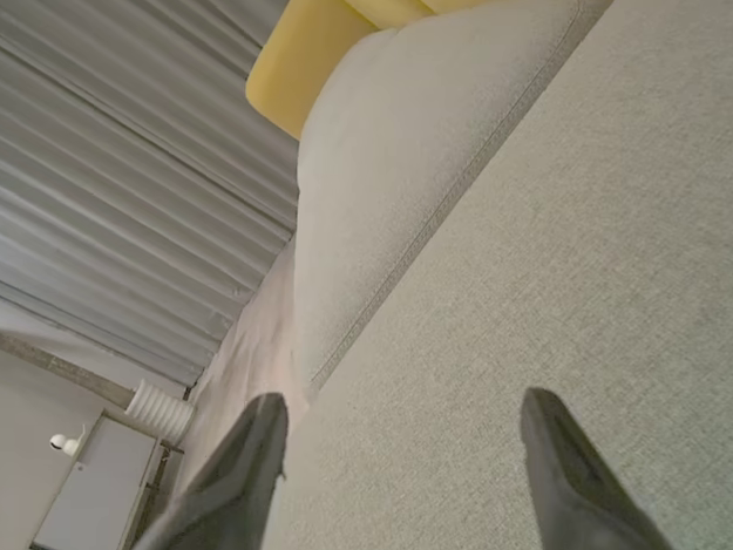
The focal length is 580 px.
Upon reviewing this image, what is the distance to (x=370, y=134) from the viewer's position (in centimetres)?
100.0

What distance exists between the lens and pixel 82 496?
2.523 meters

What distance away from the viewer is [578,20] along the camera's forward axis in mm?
580

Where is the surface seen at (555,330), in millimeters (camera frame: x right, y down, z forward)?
(78, 22, 233)

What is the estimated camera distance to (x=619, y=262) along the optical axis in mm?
225

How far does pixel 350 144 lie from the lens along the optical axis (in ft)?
3.724

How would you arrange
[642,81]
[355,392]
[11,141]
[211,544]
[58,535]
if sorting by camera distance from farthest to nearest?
[11,141]
[58,535]
[355,392]
[642,81]
[211,544]

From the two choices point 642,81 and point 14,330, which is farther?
point 14,330

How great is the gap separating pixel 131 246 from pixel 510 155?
12.906ft

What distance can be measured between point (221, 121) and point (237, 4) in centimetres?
64.6

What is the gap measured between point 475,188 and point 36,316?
4330mm

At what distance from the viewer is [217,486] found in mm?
82

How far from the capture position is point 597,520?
7.1 centimetres

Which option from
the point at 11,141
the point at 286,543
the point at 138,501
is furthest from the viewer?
the point at 11,141

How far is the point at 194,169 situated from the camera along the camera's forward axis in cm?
382.6

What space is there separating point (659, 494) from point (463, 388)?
0.380 feet

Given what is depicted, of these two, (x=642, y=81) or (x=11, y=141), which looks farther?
(x=11, y=141)

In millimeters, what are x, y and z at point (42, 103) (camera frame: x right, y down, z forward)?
(-1904, -996, 3640)

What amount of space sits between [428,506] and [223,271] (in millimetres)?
3959

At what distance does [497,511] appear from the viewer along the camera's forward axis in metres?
0.202

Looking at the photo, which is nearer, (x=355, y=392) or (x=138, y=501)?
(x=355, y=392)

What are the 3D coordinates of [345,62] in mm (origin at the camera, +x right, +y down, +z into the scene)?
(-81, -844, 2476)

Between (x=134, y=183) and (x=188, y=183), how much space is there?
0.333 meters
